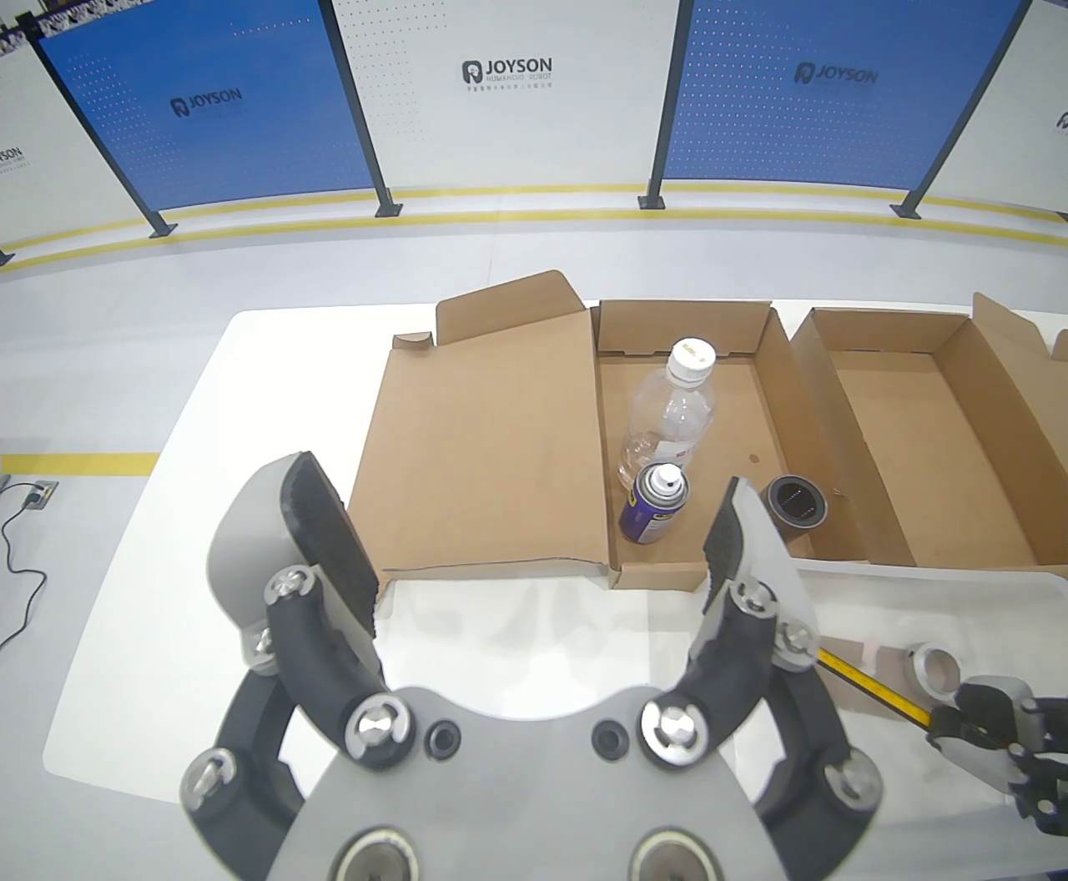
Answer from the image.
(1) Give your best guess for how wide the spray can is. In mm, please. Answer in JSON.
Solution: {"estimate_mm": 39}
